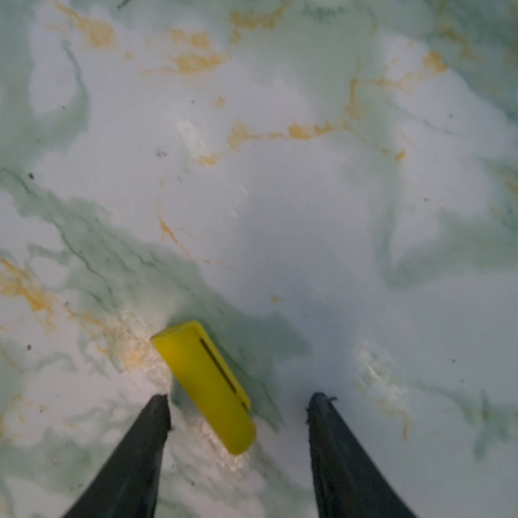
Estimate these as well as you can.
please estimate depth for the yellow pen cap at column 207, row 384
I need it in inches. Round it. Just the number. 4
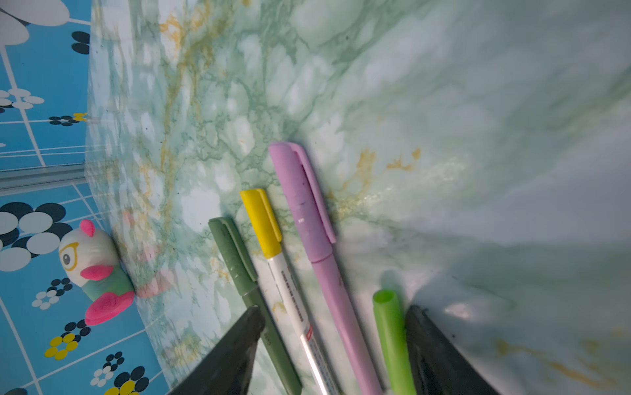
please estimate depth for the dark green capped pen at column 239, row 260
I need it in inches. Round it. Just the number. 6
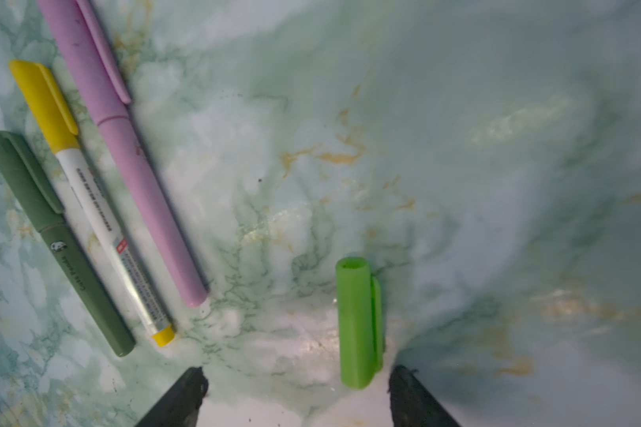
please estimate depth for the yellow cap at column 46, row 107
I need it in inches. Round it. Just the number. 5
